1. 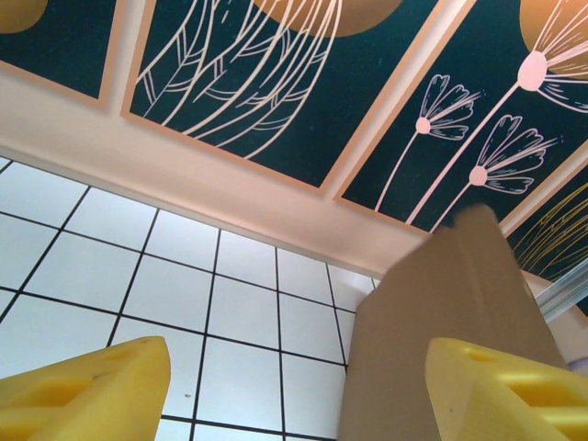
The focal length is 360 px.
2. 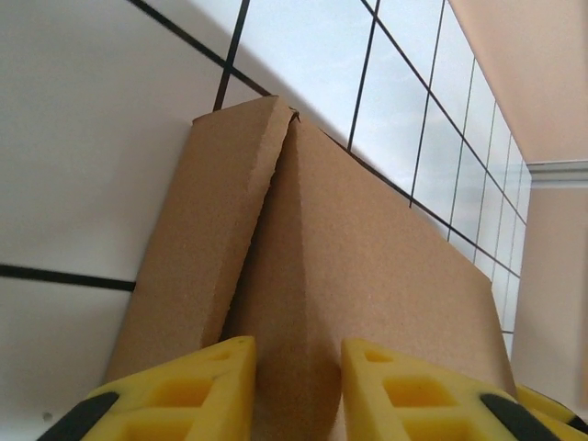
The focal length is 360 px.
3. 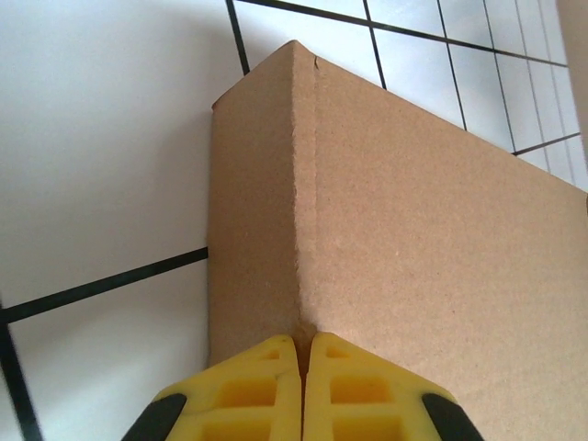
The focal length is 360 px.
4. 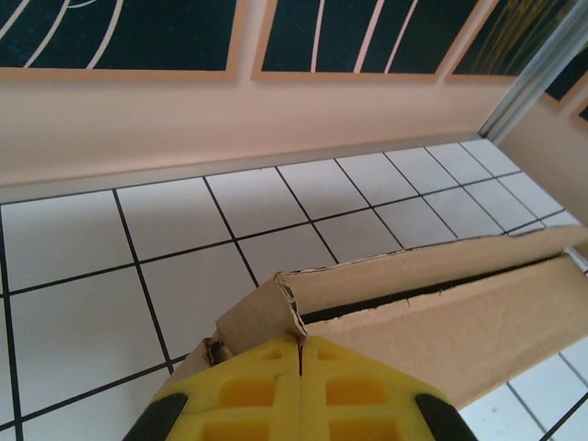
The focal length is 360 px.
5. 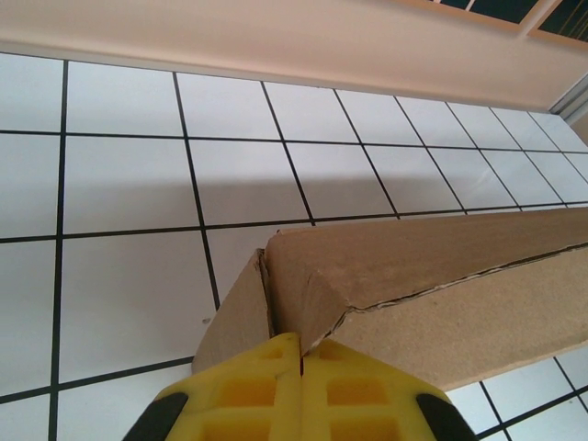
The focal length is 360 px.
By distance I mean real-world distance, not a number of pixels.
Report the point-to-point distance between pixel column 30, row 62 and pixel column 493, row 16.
56.2 centimeters
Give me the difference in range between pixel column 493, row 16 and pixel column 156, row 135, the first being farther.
16.7 centimeters
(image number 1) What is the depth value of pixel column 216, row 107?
51.1 centimeters
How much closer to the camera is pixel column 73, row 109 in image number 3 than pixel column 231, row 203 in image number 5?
20.7 centimeters
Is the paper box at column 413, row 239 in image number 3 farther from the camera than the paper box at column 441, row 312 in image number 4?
nope
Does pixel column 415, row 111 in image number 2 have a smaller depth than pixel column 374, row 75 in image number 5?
yep
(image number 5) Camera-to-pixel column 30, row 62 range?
33.0 centimeters
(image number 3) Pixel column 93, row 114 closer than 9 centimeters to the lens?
nope
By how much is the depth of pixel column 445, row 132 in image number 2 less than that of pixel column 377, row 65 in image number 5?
15.5 centimeters
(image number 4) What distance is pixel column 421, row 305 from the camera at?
16.7 centimeters
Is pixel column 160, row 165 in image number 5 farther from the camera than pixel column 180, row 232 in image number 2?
yep
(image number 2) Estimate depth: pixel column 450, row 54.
35.1 centimeters
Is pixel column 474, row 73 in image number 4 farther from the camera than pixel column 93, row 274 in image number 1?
yep
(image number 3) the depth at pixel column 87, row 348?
10.5 centimeters
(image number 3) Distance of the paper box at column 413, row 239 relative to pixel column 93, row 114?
11.1 centimeters
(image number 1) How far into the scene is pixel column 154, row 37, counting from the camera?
45.1 centimeters
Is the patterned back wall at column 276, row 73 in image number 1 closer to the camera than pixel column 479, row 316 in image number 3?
nope
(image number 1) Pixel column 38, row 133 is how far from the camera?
51.5 centimeters
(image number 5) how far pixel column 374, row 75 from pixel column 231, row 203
32.9 centimeters
